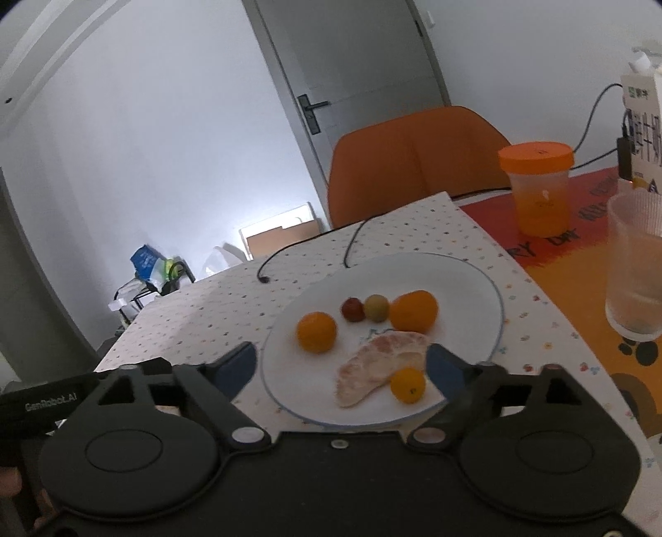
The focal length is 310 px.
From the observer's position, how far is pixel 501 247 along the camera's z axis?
1.099 ft

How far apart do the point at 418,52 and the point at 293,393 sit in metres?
1.78

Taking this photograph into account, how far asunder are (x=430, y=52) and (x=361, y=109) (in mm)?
536

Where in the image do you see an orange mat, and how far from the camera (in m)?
(579, 256), 0.275 m

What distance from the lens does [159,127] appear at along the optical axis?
1.50 meters

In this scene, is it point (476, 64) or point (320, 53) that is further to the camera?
point (320, 53)

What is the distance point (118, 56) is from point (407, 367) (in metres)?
2.34

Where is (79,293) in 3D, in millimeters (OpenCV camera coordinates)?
(-2331, 185, 2015)

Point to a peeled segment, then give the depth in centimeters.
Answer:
(381, 368), 22.9 centimeters

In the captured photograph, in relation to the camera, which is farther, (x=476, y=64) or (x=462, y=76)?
(x=462, y=76)

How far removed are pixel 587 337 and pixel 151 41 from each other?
2276 millimetres

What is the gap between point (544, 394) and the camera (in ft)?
0.21

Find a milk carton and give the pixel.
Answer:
[644,124]

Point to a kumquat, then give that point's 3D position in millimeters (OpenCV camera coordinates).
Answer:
(408, 384), at (47, 78, 203)

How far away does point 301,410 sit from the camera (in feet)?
0.65

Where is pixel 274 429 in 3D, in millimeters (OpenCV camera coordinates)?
(-55, 129, 228)

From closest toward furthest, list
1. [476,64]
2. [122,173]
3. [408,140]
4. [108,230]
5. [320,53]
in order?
[408,140], [476,64], [320,53], [122,173], [108,230]

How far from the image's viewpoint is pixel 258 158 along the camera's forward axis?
5.373ft

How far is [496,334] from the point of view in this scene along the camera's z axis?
19.0 centimetres

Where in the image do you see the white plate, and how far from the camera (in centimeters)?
[488, 289], 23.3 centimeters

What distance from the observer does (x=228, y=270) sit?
59.7 centimetres

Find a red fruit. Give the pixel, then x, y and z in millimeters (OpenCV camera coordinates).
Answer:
(353, 309), at (12, 36, 306)

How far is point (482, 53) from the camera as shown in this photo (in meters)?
0.91
